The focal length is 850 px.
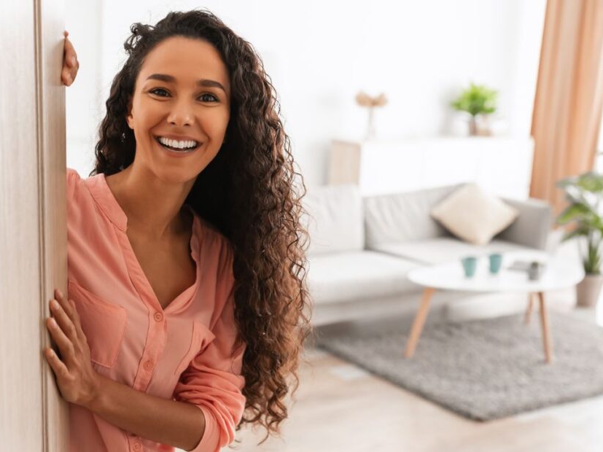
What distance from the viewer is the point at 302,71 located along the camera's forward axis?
6301 millimetres

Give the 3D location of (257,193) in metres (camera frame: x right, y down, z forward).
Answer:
(-0.08, -0.06, 1.46)

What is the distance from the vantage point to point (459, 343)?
14.9 feet

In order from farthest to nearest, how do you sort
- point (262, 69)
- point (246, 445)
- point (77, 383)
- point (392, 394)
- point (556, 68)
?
point (556, 68)
point (392, 394)
point (246, 445)
point (262, 69)
point (77, 383)

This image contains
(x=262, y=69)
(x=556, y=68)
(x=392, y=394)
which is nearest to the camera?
(x=262, y=69)

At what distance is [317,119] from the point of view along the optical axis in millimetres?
6459

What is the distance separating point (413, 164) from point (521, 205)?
4.56ft

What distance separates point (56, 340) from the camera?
1.05 m

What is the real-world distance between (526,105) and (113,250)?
702 centimetres

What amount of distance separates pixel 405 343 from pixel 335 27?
9.41ft

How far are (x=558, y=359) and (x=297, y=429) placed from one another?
1602 millimetres

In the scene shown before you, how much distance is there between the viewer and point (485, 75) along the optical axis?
7.48 m

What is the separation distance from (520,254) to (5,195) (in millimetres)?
4478

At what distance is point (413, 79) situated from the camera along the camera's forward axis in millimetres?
6986

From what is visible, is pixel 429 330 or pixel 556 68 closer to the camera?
pixel 429 330

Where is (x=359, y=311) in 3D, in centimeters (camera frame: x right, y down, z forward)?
(31, 45, 447)

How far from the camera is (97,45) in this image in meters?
5.24

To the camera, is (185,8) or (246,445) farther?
(185,8)

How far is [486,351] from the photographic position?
442 centimetres

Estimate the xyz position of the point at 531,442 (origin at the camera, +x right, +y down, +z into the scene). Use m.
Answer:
(0.93, 0.87, 3.43)

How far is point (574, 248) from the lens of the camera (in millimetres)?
7324

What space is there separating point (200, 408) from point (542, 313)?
10.8ft

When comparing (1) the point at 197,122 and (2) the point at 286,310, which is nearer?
(1) the point at 197,122
